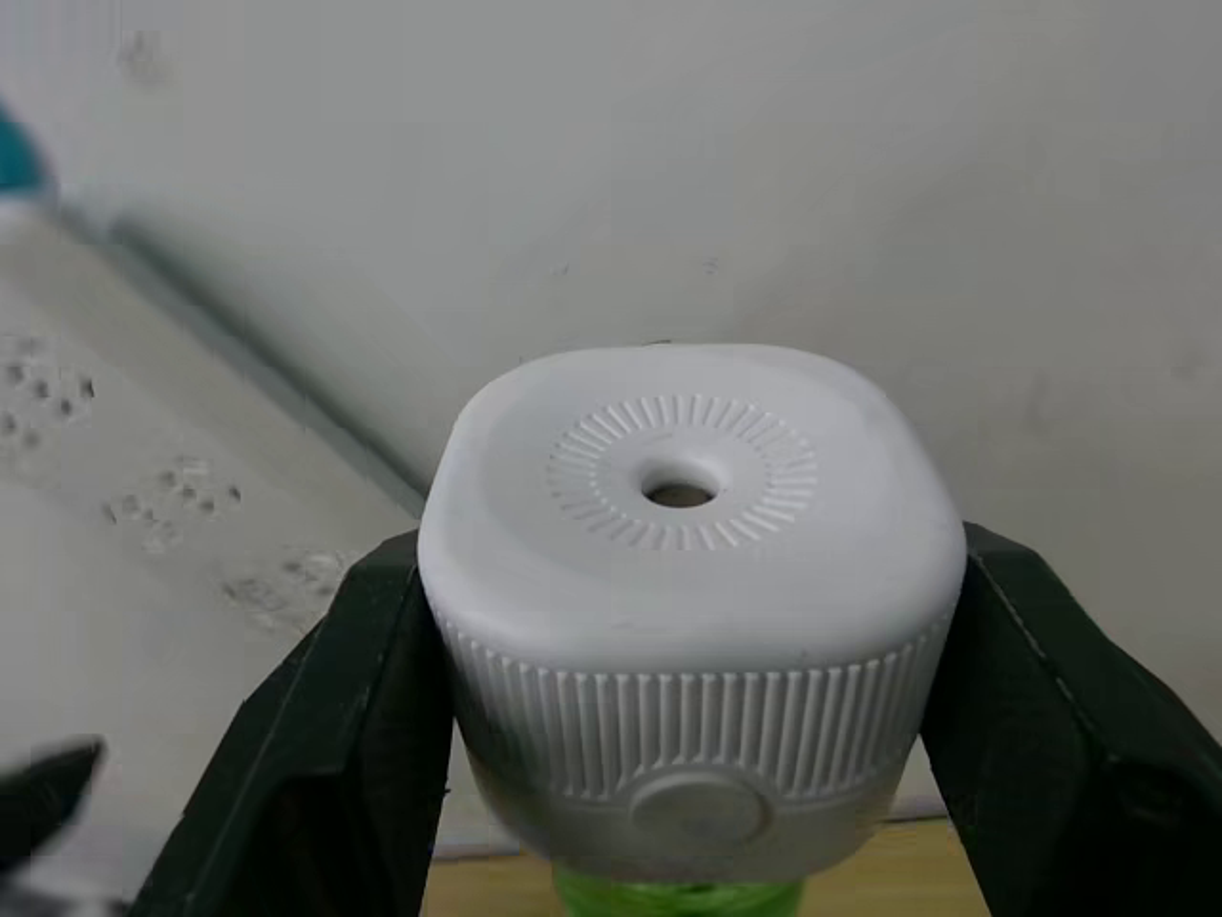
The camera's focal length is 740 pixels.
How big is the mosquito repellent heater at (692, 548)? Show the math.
Real size ≈ 6.5 cm
Opposite edges: (692, 346), (692, 881)
Apparent size = 881 - 346 = 535 px
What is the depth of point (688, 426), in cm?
9.3
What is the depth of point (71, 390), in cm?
20.7
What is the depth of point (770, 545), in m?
0.073
